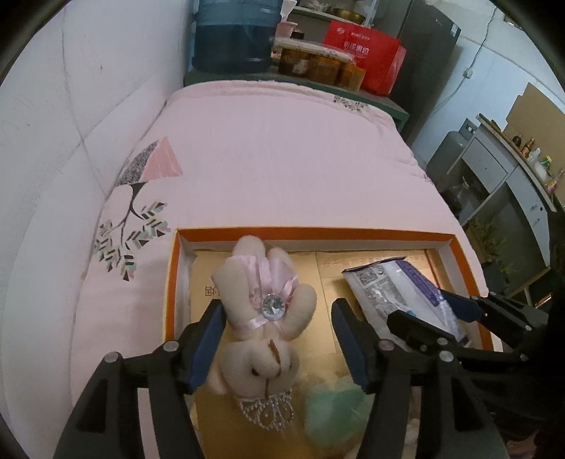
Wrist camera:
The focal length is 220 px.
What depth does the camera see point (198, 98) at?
Depth: 0.333 metres.
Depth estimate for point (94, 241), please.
Somewhere near 0.158 metres.
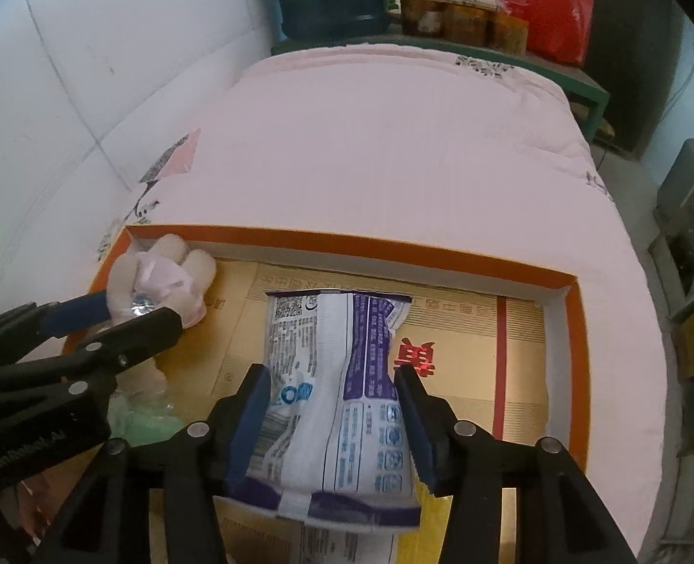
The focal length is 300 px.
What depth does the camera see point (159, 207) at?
Depth: 0.234 metres.
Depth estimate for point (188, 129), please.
Somewhere near 0.326 metres.
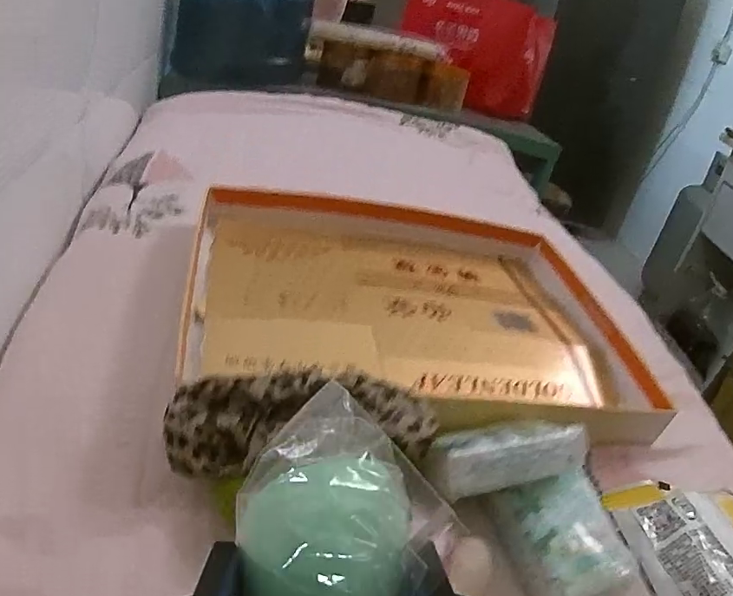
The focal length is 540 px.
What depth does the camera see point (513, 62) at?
Depth: 1.090 metres.
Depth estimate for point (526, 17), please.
Somewhere near 1.029 metres.
